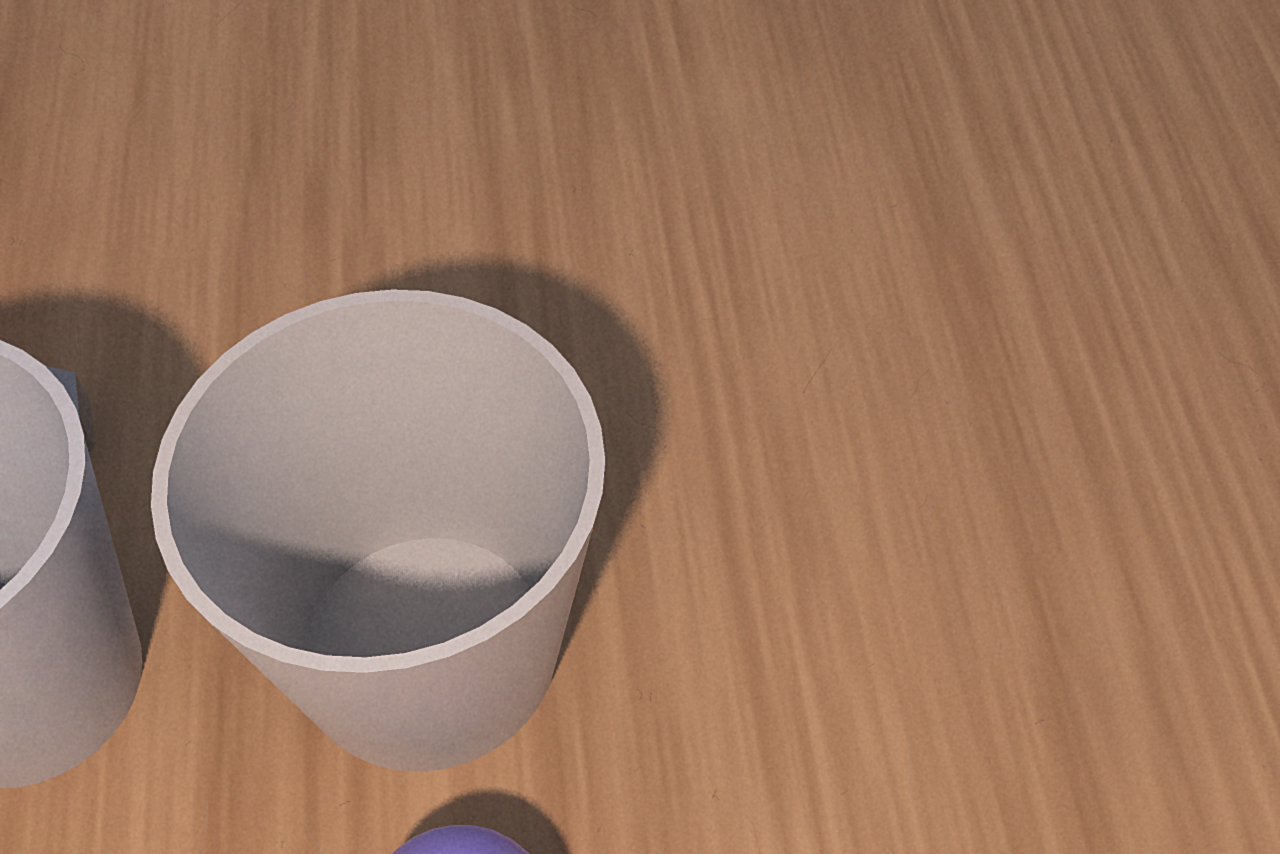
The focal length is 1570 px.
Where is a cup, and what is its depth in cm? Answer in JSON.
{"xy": [387, 516], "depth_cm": 37.6}
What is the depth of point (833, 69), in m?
0.481
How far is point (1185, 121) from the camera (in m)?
0.468
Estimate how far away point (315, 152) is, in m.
0.463
